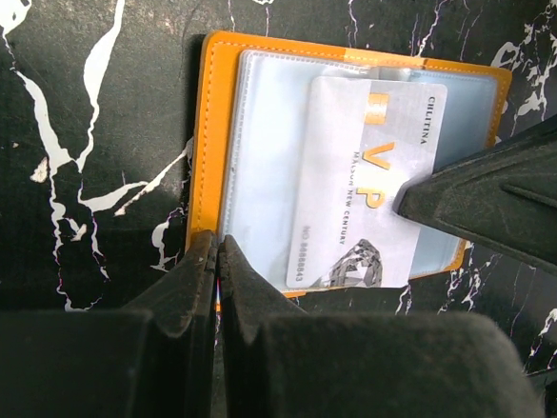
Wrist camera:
The remaining forward travel before the fingers are even with the pale VIP credit card at column 374, row 117 is 4.0 cm.
